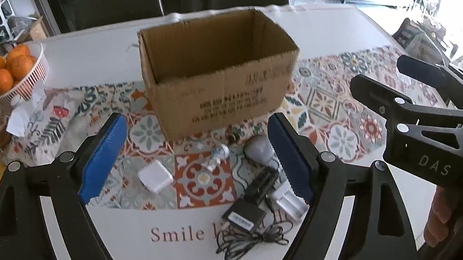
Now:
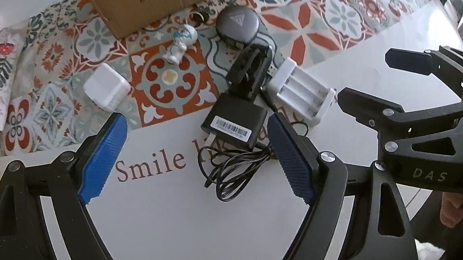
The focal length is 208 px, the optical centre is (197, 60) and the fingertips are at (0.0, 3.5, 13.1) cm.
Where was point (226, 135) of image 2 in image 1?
[236, 224]
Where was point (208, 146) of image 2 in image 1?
[223, 230]
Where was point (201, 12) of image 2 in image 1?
[234, 133]
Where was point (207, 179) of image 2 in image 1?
[218, 248]
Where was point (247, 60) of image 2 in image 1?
[261, 180]
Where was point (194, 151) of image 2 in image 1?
[212, 230]
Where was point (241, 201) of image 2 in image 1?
out of view
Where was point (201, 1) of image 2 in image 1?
[236, 122]
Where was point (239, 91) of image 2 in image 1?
[251, 199]
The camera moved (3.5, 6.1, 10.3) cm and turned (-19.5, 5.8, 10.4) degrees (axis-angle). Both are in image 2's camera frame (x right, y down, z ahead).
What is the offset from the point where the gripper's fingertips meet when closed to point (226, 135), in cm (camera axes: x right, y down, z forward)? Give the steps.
In image 1: (236, 224)
Lens distortion: too large to triangulate
Estimated depth ≈ 17.7 cm
Right of the camera ≈ 2.7 cm
Down from the camera ≈ 6.8 cm
From the fingertips = (right, down, depth) - fingertips = (2.7, 6.8, 17.7) - (0.0, 3.5, 13.1) = (2.7, 3.3, 4.6) cm
Between the fingers? no
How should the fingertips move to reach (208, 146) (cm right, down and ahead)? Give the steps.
In image 1: (223, 230)
Lens distortion: too large to triangulate
Estimated depth ≈ 19.1 cm
Right of the camera ≈ 1.1 cm
Down from the camera ≈ 8.5 cm
From the fingertips = (right, down, depth) - fingertips = (1.1, 8.5, 19.1) - (0.0, 3.5, 13.1) = (1.1, 5.0, 6.0) cm
Between the fingers? no
